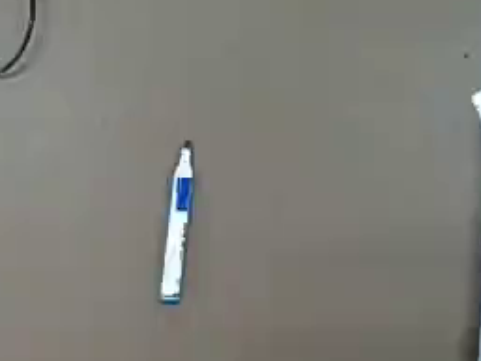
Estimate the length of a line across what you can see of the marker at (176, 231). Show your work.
True size: about 13.7 cm
Opposite edges: (168, 304), (187, 140)
Size in pixels = sqrt((187 - 168)^2 + (304 - 140)^2) = 165 px
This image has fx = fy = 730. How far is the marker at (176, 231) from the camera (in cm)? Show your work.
Distance from the camera = focal length * true size / size in pixels = 730 * 13.7 / 165 = 60.6 cm
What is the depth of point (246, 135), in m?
0.599
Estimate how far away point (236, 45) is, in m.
0.589
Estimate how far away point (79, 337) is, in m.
0.627
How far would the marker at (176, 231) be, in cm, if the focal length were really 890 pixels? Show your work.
Distance from the camera = focal length * true size / size in pixels = 890 * 13.7 / 165 = 73.9 cm
